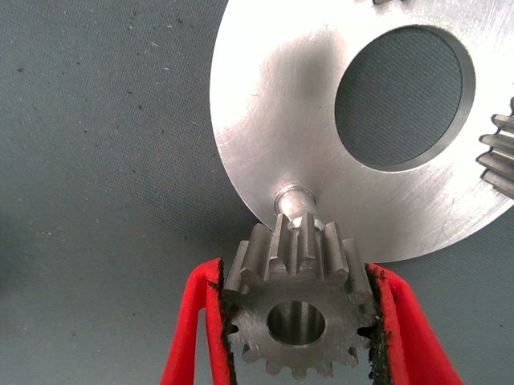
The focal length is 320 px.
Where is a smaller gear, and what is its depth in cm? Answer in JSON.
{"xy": [297, 285], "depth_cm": 7.6}
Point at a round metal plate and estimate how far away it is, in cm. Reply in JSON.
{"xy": [284, 52], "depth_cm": 10.3}
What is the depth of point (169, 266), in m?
0.145
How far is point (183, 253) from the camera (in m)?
0.142
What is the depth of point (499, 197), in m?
0.128
